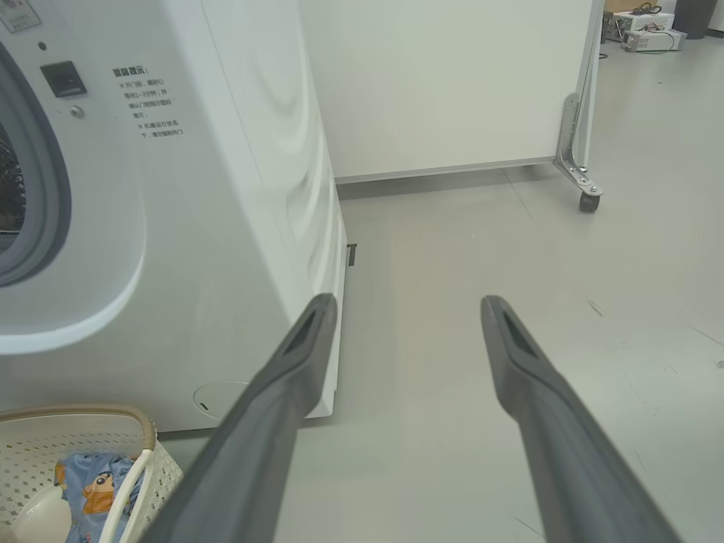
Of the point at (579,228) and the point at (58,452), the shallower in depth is the point at (58,452).
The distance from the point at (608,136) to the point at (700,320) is 80.5 cm.
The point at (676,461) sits 40.8 cm from the camera.
